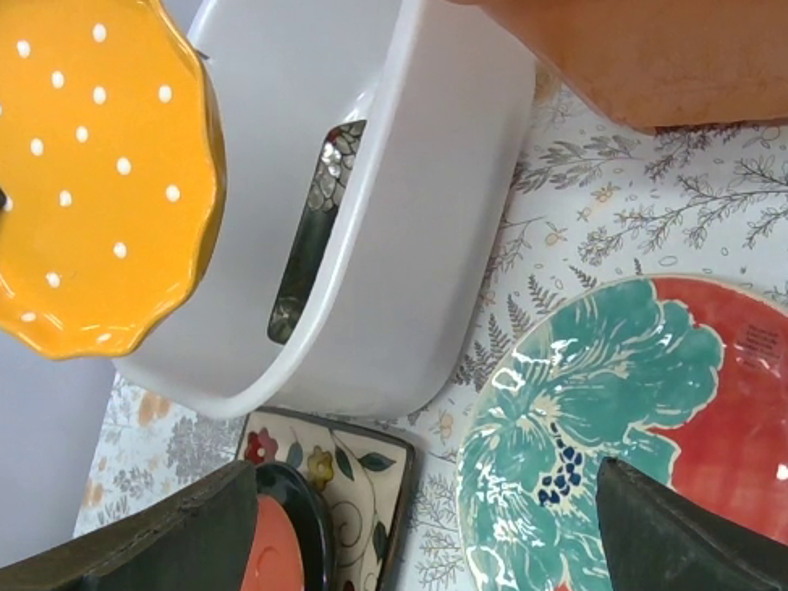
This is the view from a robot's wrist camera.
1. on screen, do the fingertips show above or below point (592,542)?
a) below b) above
b
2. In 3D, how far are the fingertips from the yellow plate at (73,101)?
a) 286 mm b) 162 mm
a
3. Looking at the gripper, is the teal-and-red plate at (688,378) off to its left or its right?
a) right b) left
a
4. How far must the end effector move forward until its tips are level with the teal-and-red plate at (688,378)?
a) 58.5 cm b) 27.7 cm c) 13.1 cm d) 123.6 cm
c
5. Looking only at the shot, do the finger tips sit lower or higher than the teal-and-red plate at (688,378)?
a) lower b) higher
a
